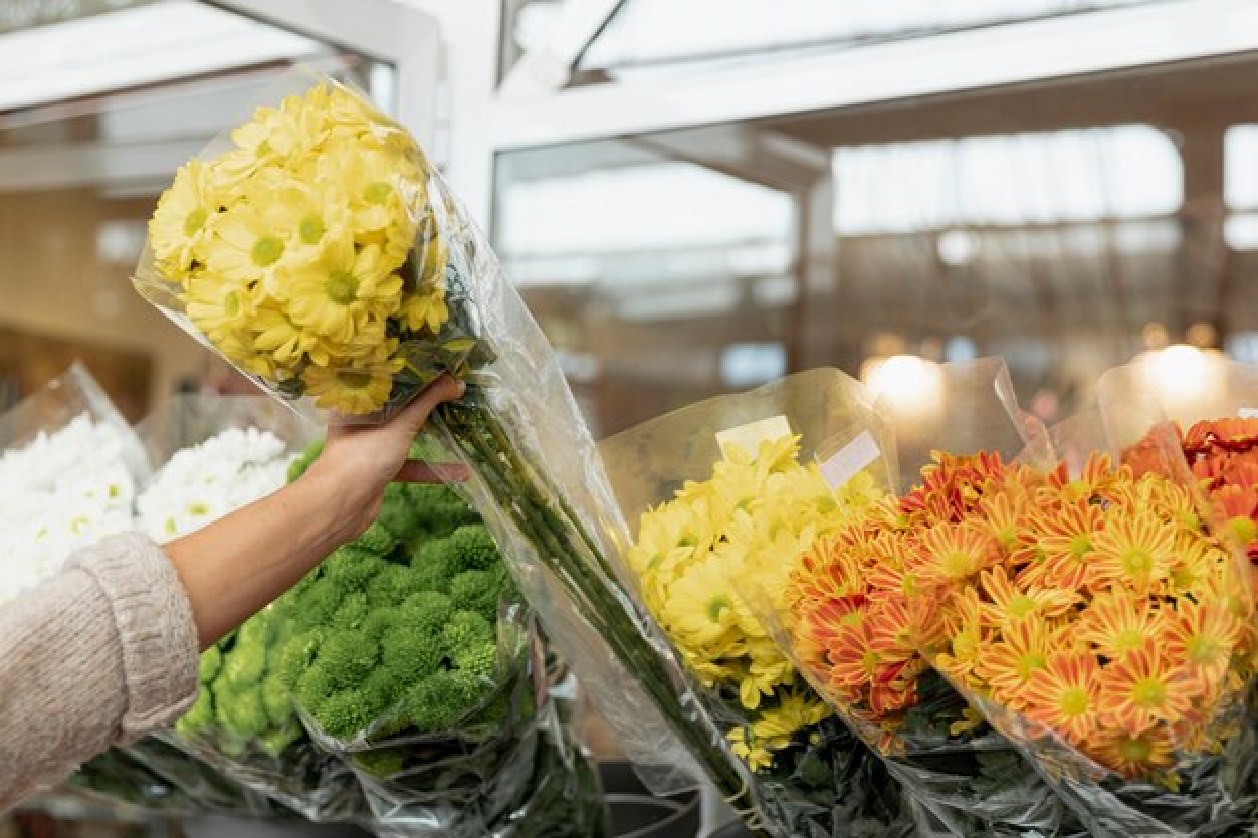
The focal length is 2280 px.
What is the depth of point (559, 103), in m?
1.96
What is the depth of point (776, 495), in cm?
143.2
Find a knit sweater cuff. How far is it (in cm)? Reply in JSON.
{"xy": [147, 630], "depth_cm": 143.0}
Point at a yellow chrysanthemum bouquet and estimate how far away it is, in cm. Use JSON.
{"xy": [394, 318], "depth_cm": 140.3}
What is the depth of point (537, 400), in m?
1.50
